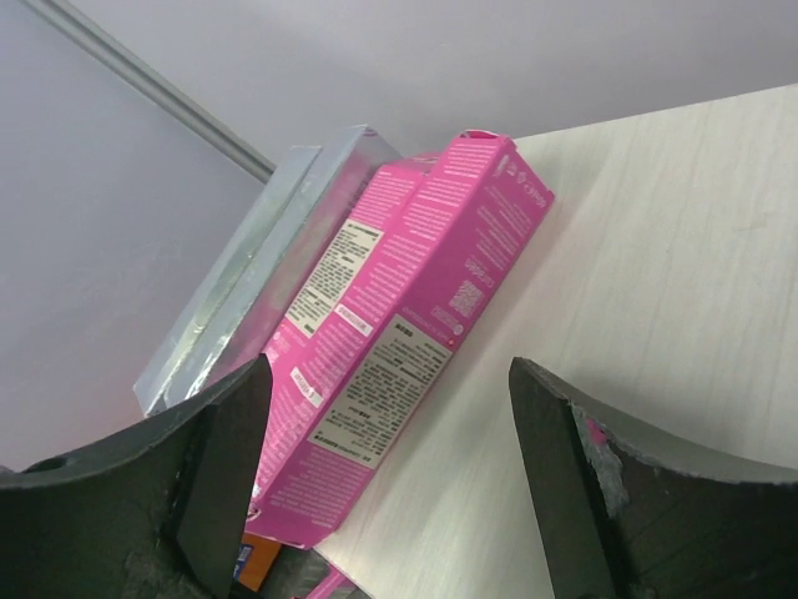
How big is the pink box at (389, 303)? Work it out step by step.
Physical span ≈ 16.2 cm
Edge pixels: (250, 517), (498, 136)
Span in the image = √((498 − 250)² + (517 − 136)²) = 455 px
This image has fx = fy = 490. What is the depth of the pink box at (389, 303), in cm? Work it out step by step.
Depth = focal length × physical span ÷ span in the image = 490 × 16.2 ÷ 455 = 17.4 cm
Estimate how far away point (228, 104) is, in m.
0.639
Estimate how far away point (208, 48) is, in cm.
51.8
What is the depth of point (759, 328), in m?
0.127
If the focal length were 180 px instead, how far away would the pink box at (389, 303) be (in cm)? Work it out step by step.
Depth = focal length × physical span ÷ span in the image = 180 × 16.2 ÷ 455 = 6.4 cm
